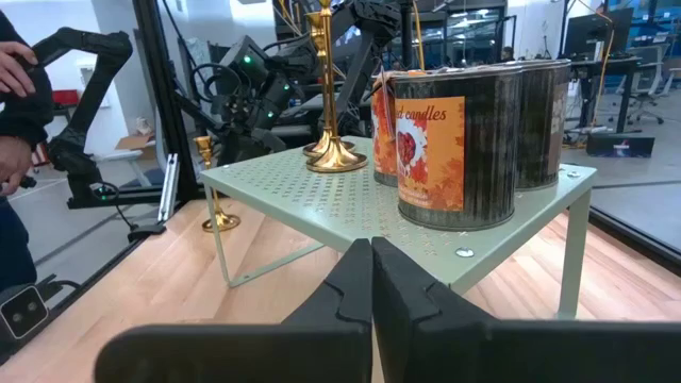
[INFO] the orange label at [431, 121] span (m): 0.058
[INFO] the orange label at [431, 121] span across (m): 0.036
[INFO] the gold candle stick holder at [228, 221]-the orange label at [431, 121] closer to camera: orange label
